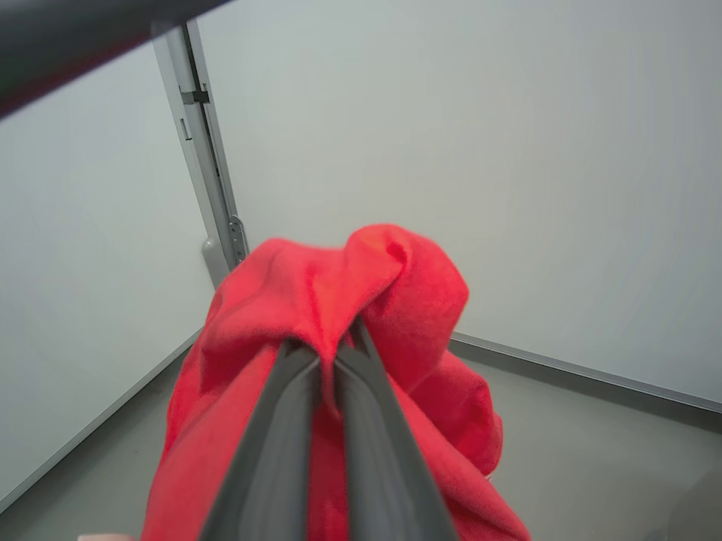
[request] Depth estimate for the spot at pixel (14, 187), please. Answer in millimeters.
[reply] About 384 mm
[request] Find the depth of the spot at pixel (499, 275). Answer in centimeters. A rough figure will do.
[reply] About 61 cm
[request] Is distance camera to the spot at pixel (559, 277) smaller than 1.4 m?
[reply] Yep
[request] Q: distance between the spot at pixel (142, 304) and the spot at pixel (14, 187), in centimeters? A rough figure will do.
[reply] About 26 cm
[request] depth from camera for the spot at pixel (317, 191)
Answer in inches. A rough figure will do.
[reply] About 26 in
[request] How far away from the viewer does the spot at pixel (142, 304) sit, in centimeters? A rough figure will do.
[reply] About 58 cm
